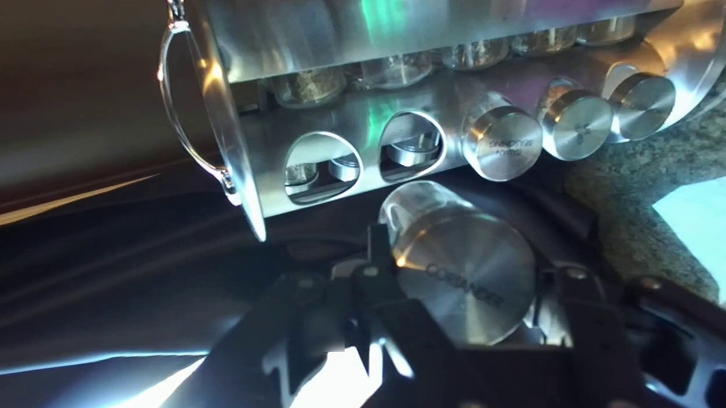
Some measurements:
Q1. What depth would a depth sensor at the camera report for the spot at pixel [297, 317], in centimetres?
A1. 10.5 centimeters

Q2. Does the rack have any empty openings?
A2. Yes, it does.

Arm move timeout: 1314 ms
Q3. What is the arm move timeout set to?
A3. The arm move timeout is set to 1314 ms.

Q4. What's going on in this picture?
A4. A black gripper holds a metal-lidded jar in front of a shiny metal rack that has other jars in it.

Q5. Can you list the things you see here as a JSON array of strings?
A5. ["metal rack", "glass jars with metal lids", "black gripper", "speckled surface"]

